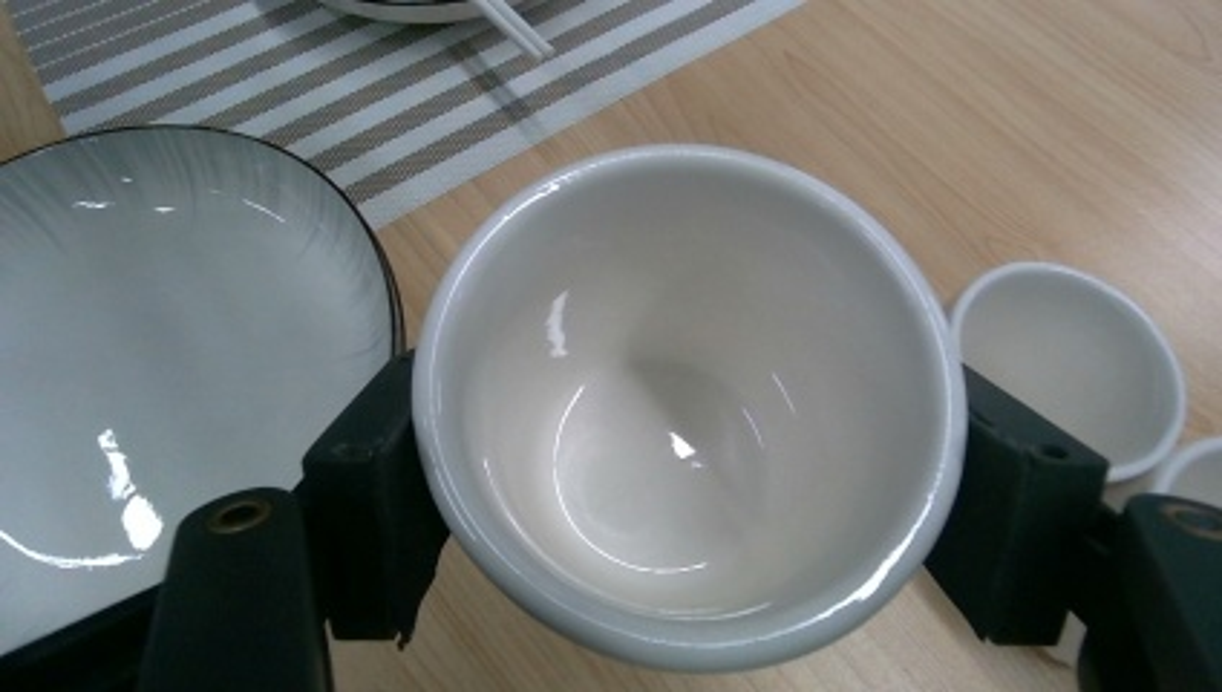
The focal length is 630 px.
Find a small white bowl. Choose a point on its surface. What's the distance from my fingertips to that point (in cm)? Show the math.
Where the fingertips would meet: at (658, 391), depth ≈ 11.2 cm
Small white bowl: at (690, 384), depth ≈ 9.7 cm
Ahead = object depth - fingertip depth = 9.7 - 11.2 = -1.5 cm
Right of the fingertips ≈ 0.4 cm
Down from the fingertips ≈ -0.2 cm
Total distance = √(ahead² + right² + down²) = √((-1.5)² + 0.4² + (-0.2)²) = 1.6 cm
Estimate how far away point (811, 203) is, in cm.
7.7
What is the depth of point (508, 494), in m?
0.08
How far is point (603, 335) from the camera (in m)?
0.10
